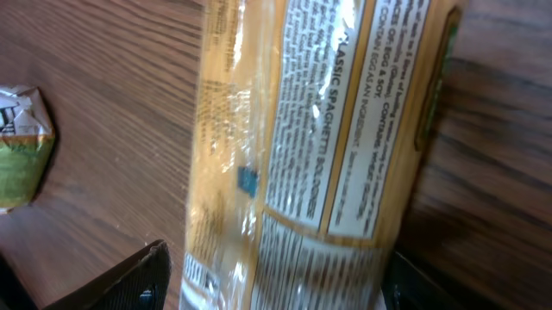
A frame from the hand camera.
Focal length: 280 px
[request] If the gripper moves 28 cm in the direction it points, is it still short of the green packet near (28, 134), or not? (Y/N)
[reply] N
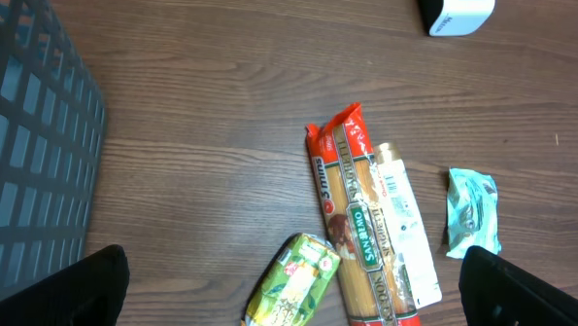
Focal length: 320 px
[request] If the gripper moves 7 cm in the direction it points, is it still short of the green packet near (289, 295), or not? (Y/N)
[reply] Y
